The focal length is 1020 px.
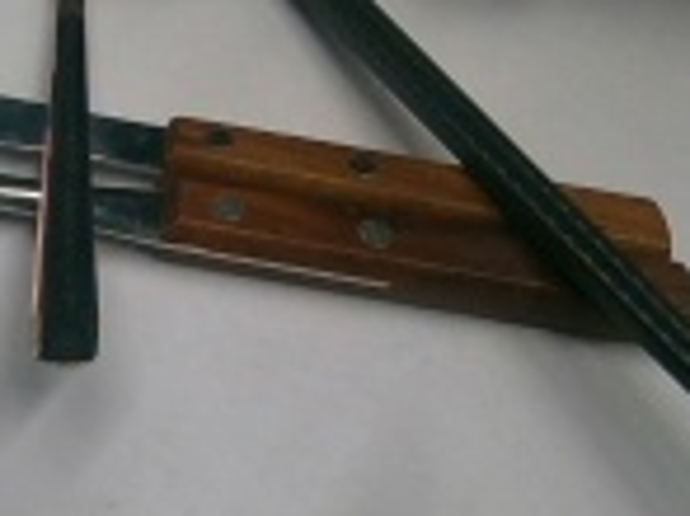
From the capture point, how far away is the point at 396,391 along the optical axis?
177mm

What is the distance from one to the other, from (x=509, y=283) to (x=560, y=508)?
0.040 meters

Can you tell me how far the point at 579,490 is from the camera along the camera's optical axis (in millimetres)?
175

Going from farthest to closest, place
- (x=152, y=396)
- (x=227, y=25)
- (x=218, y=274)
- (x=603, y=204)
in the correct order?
(x=227, y=25)
(x=603, y=204)
(x=218, y=274)
(x=152, y=396)

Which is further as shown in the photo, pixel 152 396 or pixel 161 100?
pixel 161 100

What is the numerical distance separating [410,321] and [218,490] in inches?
2.09

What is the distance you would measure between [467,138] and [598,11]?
9.7cm

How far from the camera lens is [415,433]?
17.2cm

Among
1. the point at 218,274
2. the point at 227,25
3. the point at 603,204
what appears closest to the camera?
the point at 218,274

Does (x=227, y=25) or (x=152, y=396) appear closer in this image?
(x=152, y=396)

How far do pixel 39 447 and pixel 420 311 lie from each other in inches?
2.98

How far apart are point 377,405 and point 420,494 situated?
0.017m

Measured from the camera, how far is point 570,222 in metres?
0.192

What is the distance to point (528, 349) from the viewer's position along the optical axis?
0.193m

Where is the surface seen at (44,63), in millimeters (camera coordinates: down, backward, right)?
(-41, -208, -63)

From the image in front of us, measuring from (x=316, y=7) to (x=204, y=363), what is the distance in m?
0.105

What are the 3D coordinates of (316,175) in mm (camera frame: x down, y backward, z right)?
(-15, -191, -6)

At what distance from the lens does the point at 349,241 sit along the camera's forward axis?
0.184 meters

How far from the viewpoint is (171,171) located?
7.22 inches

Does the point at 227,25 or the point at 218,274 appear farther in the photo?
the point at 227,25

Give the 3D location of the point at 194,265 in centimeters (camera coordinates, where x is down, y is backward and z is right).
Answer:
(0.1, -18.2, -2.7)

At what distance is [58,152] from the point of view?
0.178 metres

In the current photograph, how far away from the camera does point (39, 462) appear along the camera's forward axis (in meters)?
0.146
